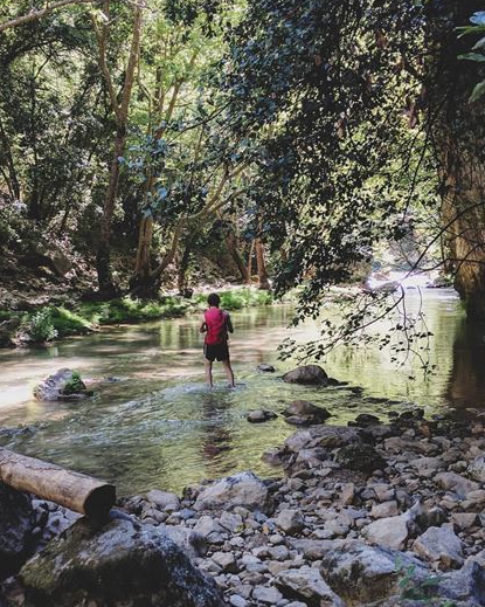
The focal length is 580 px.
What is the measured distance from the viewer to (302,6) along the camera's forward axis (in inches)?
237

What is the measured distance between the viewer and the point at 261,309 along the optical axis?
28.8 meters

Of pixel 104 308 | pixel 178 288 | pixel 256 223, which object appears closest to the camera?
pixel 256 223

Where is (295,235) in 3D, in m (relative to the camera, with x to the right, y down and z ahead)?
(0.65, -0.84, 7.27)

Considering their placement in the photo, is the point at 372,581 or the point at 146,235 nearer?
the point at 372,581

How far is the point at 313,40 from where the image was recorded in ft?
18.7

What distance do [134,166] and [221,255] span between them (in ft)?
120

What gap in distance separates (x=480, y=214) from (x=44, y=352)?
10879mm

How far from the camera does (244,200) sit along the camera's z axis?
721cm

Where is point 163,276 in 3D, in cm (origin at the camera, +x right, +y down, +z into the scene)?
(-446, -150, 3248)

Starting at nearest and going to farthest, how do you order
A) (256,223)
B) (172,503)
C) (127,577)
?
1. (127,577)
2. (172,503)
3. (256,223)

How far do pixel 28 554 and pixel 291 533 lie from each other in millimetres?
1915

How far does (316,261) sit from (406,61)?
2435 mm

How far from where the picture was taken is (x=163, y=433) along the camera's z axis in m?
7.79

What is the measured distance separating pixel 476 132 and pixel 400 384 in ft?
16.7

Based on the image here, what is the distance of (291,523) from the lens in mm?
4437

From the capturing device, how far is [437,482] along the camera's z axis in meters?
5.33

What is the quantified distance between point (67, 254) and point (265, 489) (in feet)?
79.9

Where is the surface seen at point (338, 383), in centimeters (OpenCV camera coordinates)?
(180, 150, 1093)

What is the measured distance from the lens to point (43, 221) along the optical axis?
26207 mm

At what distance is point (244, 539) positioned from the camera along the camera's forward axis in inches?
168

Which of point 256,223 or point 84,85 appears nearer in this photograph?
point 256,223
